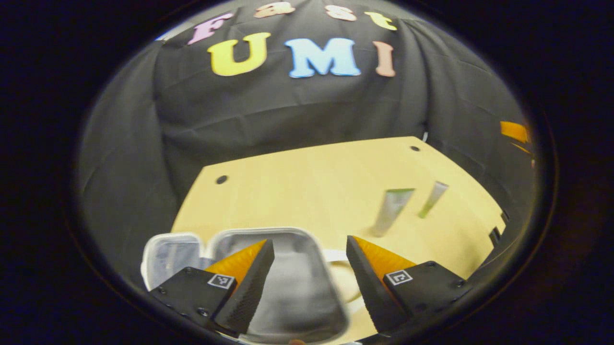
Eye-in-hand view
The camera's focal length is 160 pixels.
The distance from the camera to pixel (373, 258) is 0.090 meters.
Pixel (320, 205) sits 0.405 meters from the camera.
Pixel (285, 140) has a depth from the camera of 0.894 meters.
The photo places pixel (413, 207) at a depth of 0.350 meters.
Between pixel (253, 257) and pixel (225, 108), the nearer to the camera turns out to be pixel (253, 257).
